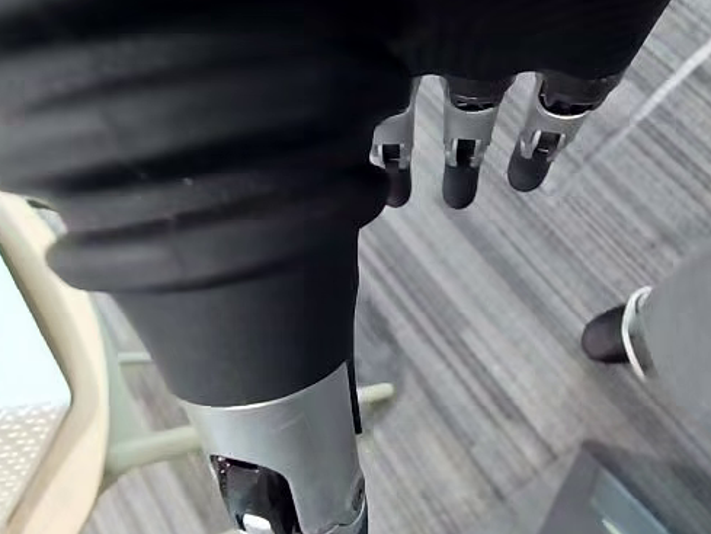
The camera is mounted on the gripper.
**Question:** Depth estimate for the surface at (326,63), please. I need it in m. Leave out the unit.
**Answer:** 0.051

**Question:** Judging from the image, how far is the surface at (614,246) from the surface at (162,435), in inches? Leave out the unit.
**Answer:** 21.4

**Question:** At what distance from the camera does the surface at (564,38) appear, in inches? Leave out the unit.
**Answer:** 3.0

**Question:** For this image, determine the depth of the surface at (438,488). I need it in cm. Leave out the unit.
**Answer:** 61.5

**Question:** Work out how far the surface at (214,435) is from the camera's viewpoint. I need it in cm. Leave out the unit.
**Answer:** 6.8

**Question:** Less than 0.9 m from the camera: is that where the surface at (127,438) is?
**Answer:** Yes

